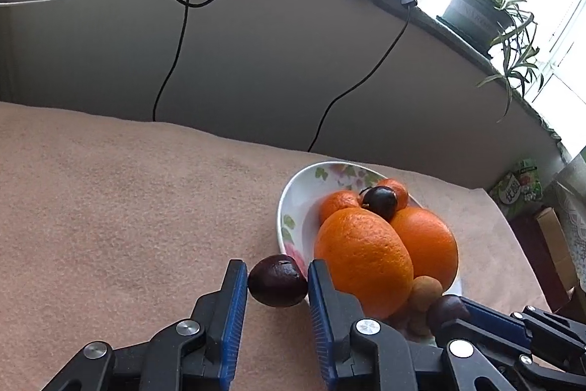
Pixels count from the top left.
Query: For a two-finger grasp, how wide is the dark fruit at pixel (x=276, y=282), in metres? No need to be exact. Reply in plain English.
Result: To grasp the dark fruit at pixel (x=276, y=282), the gripper must open about 0.02m.
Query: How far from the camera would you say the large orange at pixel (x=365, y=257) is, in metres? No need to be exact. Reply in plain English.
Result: From the lens, the large orange at pixel (x=365, y=257) is about 0.16m away.
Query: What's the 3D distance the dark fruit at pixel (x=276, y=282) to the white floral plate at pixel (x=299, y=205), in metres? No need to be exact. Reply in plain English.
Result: In the real scene, the dark fruit at pixel (x=276, y=282) and the white floral plate at pixel (x=299, y=205) are separated by 0.11m, point to point.
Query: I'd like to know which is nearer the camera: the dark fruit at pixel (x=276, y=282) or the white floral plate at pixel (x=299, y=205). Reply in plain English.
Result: Of the white floral plate at pixel (x=299, y=205) and the dark fruit at pixel (x=276, y=282), the one nearer the lens is the dark fruit.
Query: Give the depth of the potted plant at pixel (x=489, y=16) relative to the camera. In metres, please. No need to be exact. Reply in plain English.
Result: The depth at the potted plant at pixel (x=489, y=16) is 0.41m.
